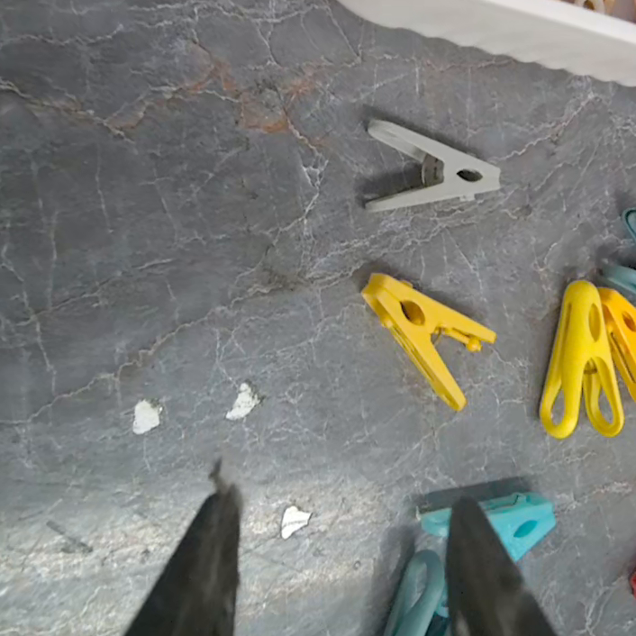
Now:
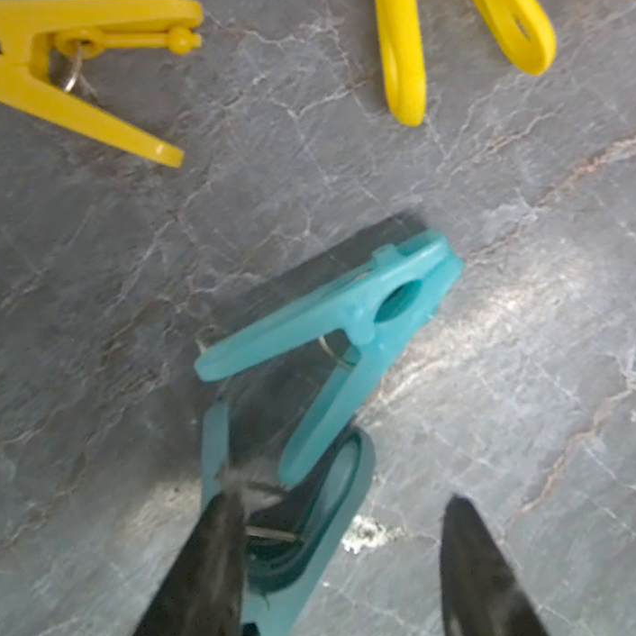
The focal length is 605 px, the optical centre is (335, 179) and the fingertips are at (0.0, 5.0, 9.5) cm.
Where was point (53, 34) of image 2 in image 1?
[435, 320]
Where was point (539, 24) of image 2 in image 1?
[619, 415]
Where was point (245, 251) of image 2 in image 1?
[454, 465]
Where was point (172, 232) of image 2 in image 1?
[429, 440]
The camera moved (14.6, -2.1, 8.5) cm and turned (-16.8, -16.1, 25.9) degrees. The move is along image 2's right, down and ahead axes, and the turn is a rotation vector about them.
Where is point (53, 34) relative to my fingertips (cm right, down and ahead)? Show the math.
Same point in image 1: (435, 320)
Lens distortion: small
Corrected for the turn = (435, 320) rotated by (16.8, 16.1, -25.9) degrees = (633, 47)
Shift in x = 633 − 53 = 580 px
Pixels from centre = 633 − 335 = 298 px
Depth = (focal length × move right − pixels from centre × move ahead) / shift = (605 × 14.6 − 298 × 8.5) / 580 = (8833 − 2533) / 580 = 6300 / 580 = 10.9 cm
Right of the camera = (x − centre x) × depth / focal length = (53 − 335) × 10.9 / 605 = -5.1 cm
Down from the camera = (y − centre y) × depth / focal length = (34 − 179) × 10.9 / 605 = -2.6 cm
Offset = (right, down, depth) − fingertips = (-5.1, -2.6, 10.9) − (0.0, 5.0, 9.5) = (-5.1, -7.6, 1.4) cm
Is that point where the fingertips would close? no
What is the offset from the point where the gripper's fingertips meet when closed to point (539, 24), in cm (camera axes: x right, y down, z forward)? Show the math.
Same point in image 1: (619, 415)
Lens distortion: small
Corrected for the turn = (619, 415) rotated by (16.8, 16.1, -25.9) degrees = (895, 49)
Shift in x = 895 − 539 = 356 px
Pixels from centre = 895 − 335 = 560 px
Depth = (focal length × move right − pixels from centre × move ahead) / shift = (605 × 14.6 − 560 × 8.5) / 356 = (8833 − 4760) / 356 = 4073 / 356 = 11.4 cm
Right of the camera ≈ 3.8 cm
Down from the camera ≈ -2.7 cm
Offset = (right, down, depth) − fingertips = (3.8, -2.7, 11.4) − (0.0, 5.0, 9.5) = (3.8, -7.7, 1.9) cm
Is that point where the fingertips would close? no
